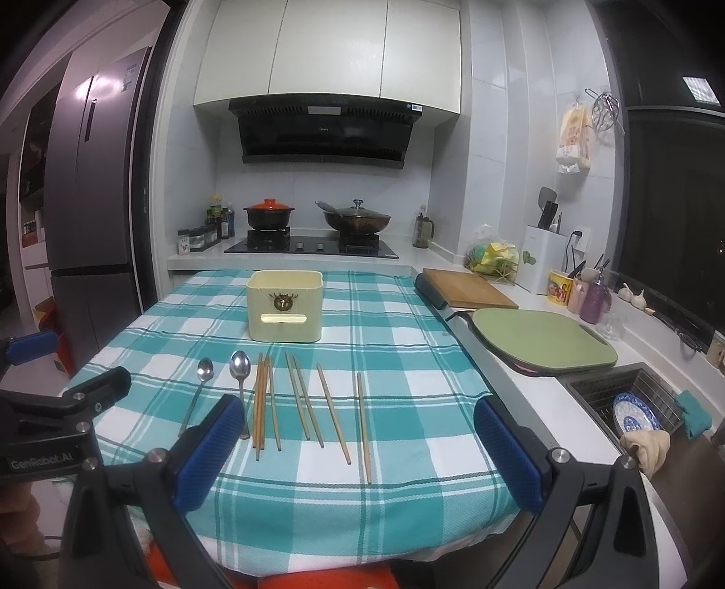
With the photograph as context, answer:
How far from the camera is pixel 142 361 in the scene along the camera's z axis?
0.445m

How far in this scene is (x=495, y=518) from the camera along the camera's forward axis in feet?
0.827

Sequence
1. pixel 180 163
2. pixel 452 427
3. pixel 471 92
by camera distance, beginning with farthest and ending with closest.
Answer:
pixel 180 163 > pixel 471 92 > pixel 452 427

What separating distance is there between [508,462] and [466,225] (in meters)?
1.177

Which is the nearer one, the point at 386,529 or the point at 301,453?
the point at 386,529

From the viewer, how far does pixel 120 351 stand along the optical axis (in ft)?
1.491

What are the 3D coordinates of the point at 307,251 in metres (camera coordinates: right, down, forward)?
(-0.206, -0.258, 1.124)

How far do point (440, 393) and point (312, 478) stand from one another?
0.271 meters

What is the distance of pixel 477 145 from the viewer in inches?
37.33

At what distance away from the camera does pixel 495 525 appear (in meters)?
0.263

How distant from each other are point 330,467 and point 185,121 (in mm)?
1389

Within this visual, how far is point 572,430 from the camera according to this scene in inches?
11.31

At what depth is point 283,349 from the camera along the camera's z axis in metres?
0.560

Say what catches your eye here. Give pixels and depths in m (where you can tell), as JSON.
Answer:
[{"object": "checked teal tablecloth", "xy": [407, 344], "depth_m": 0.618}, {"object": "blue plate", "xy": [635, 412]}, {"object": "green board", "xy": [543, 342], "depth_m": 0.506}, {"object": "cream utensil box", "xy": [284, 306], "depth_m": 0.548}, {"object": "wooden board", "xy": [466, 287], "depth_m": 0.784}]

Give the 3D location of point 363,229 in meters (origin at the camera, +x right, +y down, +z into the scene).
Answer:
(0.026, -0.371, 1.201)

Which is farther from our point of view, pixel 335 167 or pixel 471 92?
pixel 335 167

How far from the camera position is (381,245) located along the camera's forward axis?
1.368 m

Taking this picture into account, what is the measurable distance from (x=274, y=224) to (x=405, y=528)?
124.6cm
